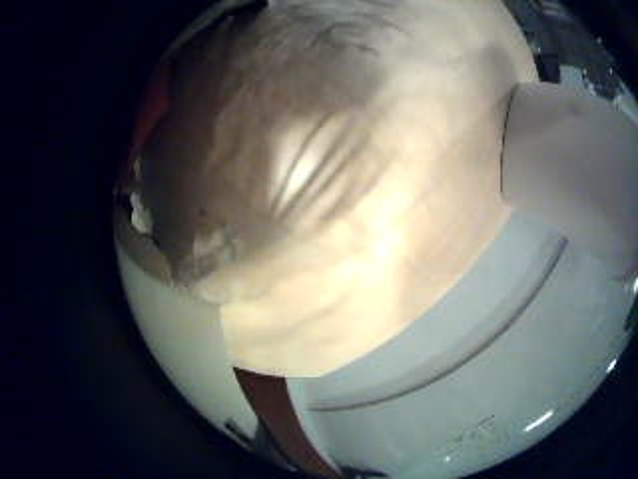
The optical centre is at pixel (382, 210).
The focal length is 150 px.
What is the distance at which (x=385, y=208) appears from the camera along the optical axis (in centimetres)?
9.3

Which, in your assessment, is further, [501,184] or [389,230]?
[501,184]

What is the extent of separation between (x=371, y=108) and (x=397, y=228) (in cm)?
7.6

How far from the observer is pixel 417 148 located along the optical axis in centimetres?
8.5

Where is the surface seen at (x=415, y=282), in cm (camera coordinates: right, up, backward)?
(3.6, -7.8, -15.1)

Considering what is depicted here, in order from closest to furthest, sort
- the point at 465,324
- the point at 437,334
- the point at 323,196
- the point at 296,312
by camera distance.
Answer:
the point at 323,196 < the point at 296,312 < the point at 465,324 < the point at 437,334

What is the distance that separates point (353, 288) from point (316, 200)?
8.2cm

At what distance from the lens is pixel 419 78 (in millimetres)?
65

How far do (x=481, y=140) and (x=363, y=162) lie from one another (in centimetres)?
10.3

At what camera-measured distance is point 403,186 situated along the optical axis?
0.092 m

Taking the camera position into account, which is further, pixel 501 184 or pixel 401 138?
pixel 501 184

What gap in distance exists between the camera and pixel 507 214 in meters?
0.199

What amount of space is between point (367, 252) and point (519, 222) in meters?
0.744

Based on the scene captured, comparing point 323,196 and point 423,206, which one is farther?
point 423,206

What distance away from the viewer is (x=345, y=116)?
0.202ft

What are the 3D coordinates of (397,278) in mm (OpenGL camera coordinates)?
(14, -64, -133)

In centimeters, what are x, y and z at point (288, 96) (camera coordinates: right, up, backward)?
(-4.0, 4.9, -4.7)

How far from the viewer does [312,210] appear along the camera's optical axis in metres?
0.074

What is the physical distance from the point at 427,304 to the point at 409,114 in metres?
0.241

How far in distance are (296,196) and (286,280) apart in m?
0.061

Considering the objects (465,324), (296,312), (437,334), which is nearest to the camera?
(296,312)

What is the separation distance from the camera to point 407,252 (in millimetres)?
122

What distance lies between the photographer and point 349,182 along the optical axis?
0.077 meters
